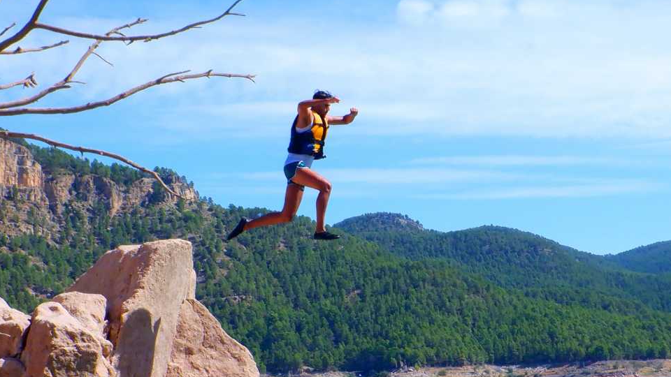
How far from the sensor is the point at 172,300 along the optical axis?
1528cm

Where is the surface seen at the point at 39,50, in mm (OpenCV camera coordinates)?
(-2287, -1062, 8963)

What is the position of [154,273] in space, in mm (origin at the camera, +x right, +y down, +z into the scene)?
(-2332, 1107, 14676)

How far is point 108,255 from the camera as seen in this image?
50.3 ft

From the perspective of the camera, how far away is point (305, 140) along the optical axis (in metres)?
13.4

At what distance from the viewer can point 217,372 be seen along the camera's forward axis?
1595 centimetres

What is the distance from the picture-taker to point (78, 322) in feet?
35.6

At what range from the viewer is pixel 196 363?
15.8 m

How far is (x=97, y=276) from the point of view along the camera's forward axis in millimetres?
15389

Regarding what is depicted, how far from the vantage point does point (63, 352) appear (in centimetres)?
1027

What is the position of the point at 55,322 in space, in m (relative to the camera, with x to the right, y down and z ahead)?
(-2.54, 1.22, 10.34)

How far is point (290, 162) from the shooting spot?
13.5 meters
